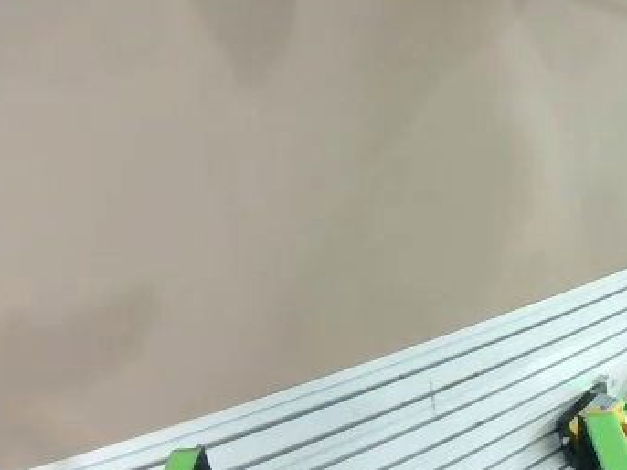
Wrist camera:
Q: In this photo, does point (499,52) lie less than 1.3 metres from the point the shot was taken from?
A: Yes
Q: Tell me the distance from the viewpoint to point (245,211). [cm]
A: Roughly 42 centimetres
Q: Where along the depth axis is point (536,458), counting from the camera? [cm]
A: Roughly 78 centimetres
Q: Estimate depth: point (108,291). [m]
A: Roughly 0.37 metres
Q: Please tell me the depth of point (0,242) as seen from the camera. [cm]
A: Roughly 34 centimetres
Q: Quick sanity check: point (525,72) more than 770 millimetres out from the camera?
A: No
